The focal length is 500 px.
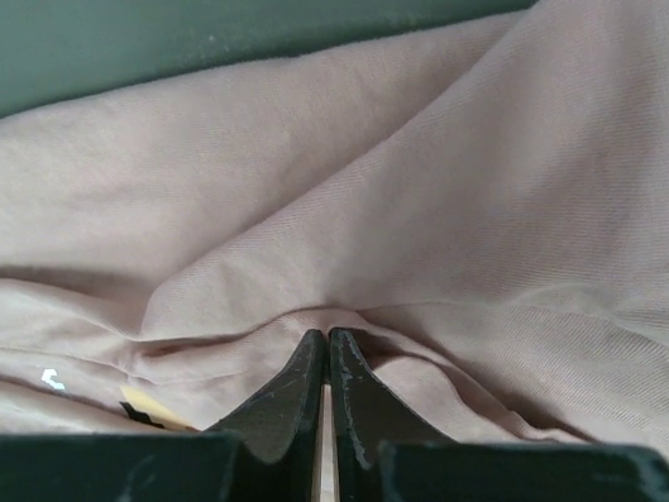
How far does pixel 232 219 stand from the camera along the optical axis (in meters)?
0.15

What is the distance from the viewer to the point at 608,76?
0.10 meters

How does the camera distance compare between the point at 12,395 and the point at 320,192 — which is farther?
the point at 12,395

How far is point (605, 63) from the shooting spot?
99 mm

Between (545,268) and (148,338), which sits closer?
(545,268)

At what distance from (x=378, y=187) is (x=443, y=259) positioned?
2.7cm

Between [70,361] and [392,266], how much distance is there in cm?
17.8

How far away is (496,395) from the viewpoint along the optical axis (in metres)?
0.15

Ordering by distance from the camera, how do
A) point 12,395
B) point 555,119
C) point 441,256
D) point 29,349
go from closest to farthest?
point 555,119 < point 441,256 < point 29,349 < point 12,395

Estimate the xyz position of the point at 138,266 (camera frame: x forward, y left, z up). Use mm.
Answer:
(181, 72, -6)

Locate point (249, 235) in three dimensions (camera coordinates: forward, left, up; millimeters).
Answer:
(136, 23, 4)

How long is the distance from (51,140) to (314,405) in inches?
5.21

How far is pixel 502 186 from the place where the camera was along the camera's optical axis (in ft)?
0.37

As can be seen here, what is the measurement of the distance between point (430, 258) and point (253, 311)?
57mm

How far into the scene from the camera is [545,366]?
0.13 m

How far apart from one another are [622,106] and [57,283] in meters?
0.20

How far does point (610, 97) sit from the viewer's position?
101 mm

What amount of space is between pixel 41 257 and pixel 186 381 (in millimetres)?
80

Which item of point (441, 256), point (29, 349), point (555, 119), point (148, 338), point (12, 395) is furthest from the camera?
point (12, 395)

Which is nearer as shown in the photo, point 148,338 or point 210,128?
point 210,128

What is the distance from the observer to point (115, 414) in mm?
248

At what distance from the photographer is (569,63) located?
0.327ft

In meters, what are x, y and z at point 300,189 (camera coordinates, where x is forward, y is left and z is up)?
(0.140, 0.010, 0.017)
